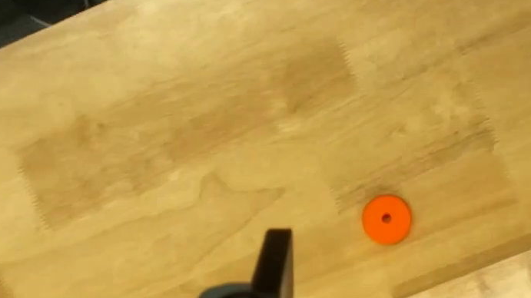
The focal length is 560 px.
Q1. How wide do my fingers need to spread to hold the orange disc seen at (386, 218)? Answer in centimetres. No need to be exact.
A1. 4

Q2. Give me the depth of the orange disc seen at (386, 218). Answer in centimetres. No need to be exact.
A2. 44

